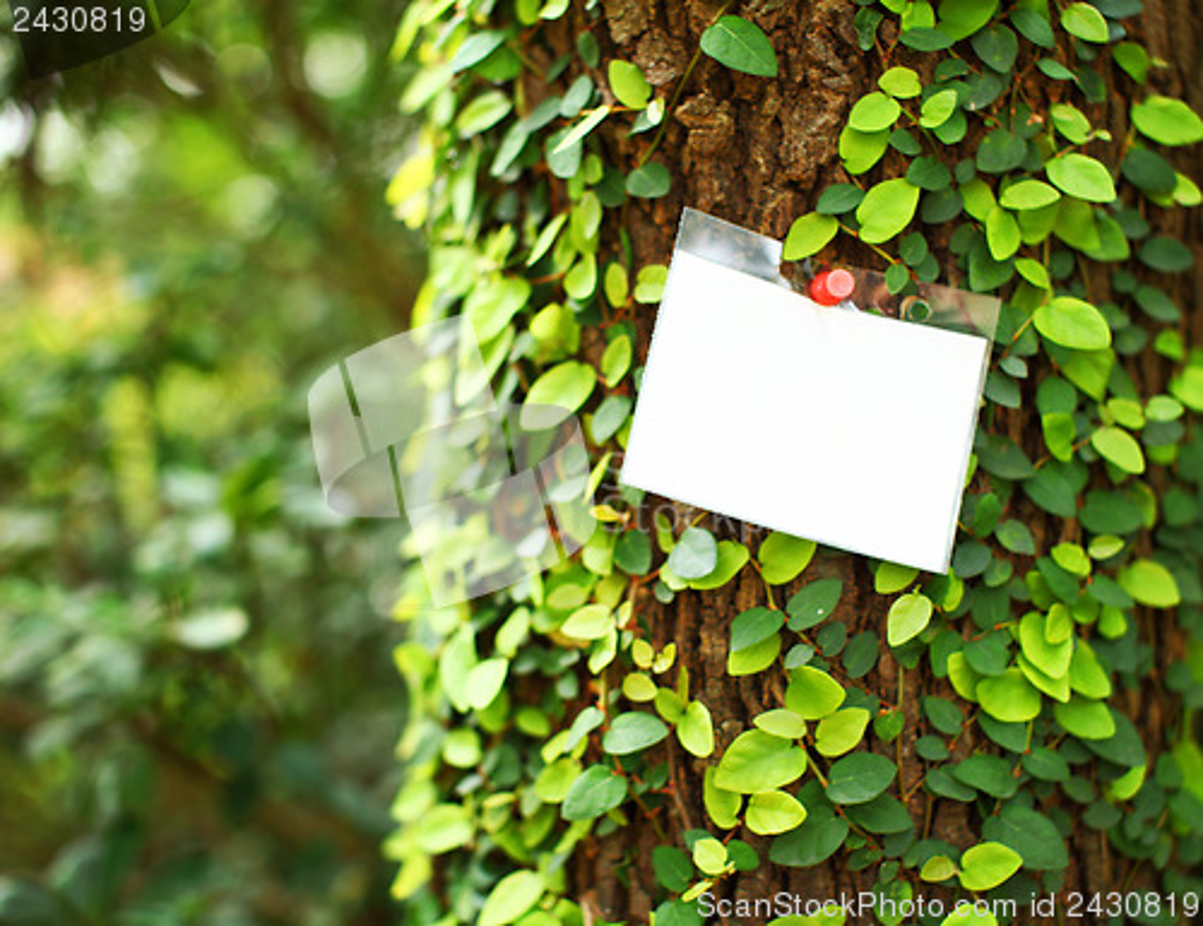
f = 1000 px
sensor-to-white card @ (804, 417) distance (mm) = 273
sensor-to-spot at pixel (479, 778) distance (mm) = 328
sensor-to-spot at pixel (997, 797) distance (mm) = 284
